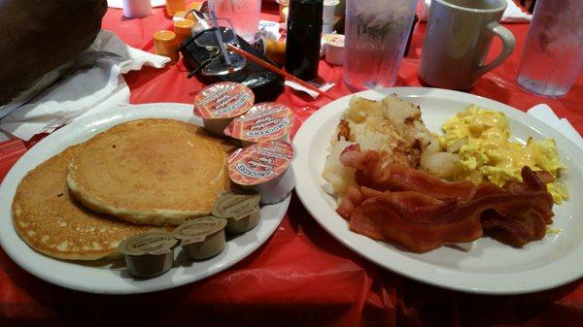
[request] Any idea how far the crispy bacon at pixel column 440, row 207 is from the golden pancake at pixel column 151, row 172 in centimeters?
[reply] 24.0 cm
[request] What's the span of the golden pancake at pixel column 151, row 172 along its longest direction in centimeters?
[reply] 13.6 cm
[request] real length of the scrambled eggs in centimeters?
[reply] 13.1 cm
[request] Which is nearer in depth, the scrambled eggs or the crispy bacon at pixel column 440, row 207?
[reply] the crispy bacon
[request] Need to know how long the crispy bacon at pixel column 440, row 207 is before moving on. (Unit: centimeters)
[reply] 16.5 cm
